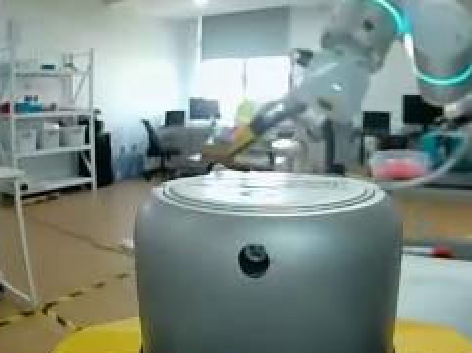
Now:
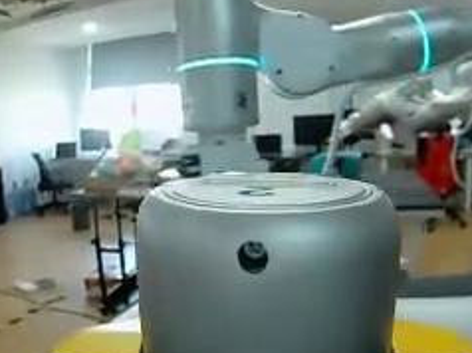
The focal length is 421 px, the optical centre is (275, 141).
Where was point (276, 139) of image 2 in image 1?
[385, 117]
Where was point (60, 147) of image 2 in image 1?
[169, 115]
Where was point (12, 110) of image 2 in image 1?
[123, 78]
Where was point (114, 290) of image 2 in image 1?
hidden
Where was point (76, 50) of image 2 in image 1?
[187, 22]
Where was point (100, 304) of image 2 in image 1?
hidden
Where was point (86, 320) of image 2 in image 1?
hidden
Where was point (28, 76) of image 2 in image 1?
[139, 46]
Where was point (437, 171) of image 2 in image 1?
out of view
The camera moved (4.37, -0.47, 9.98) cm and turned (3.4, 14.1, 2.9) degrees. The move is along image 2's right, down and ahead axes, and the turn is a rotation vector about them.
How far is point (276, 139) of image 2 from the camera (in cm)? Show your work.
Match in image 1: (385, 117)
Lens distortion: small
Without the rotation = (385, 117) rotated by (-3.4, -14.1, -2.9) degrees = (278, 140)
Disparity in x = 278 - 276 = 2 px, too small to triangulate
Depth by eye: about 467.0 cm
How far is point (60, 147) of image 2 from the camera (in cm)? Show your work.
Match in image 1: (169, 115)
Lens distortion: too large to triangulate
Depth by eye: about 506.8 cm
